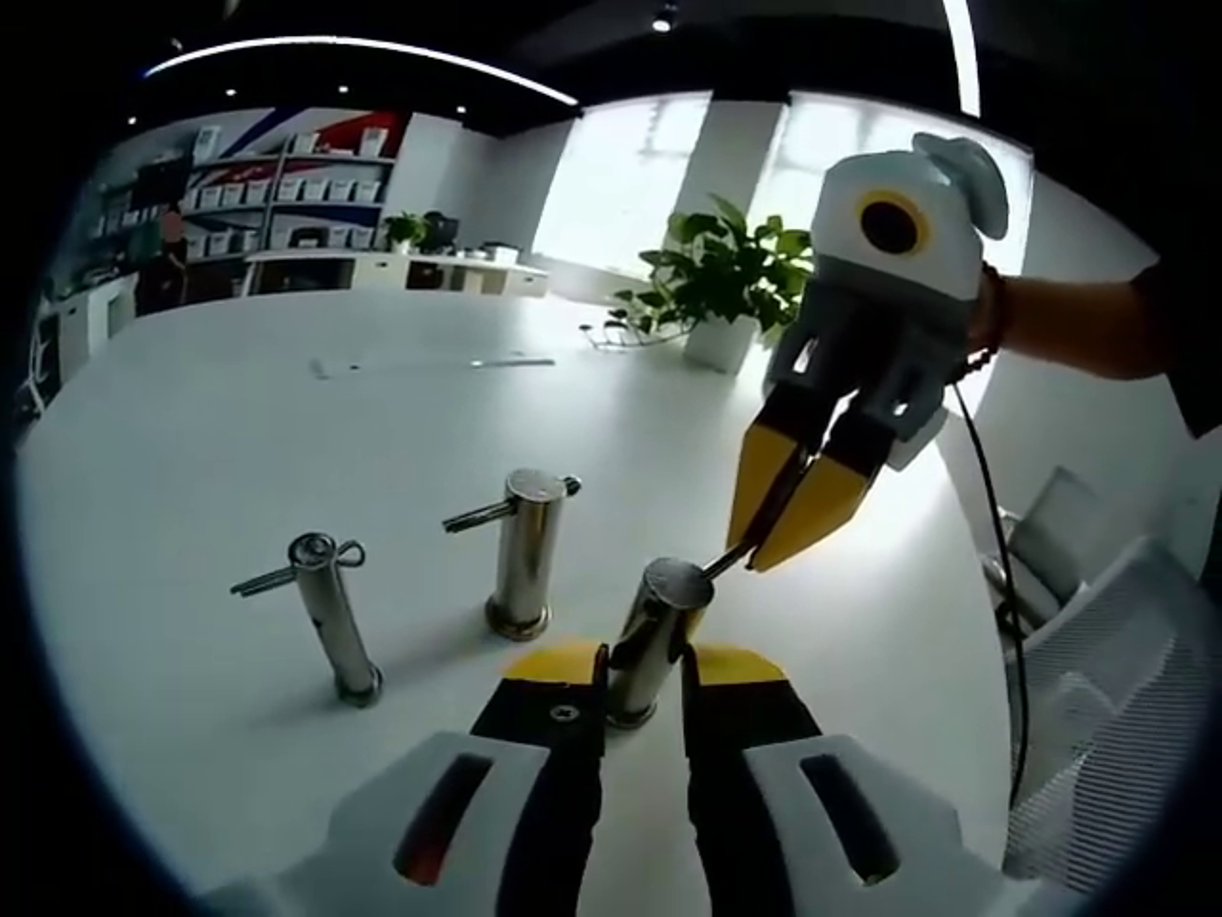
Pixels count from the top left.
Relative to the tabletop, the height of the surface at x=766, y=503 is 0.075 meters.
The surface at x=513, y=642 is 0.000 meters above the tabletop.
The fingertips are 0.034 meters off the tabletop.
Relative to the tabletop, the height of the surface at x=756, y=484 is 0.079 meters.
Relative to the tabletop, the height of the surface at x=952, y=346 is 0.158 meters.
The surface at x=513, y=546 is 0.043 meters above the tabletop.
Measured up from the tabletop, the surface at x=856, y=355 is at 0.135 meters.
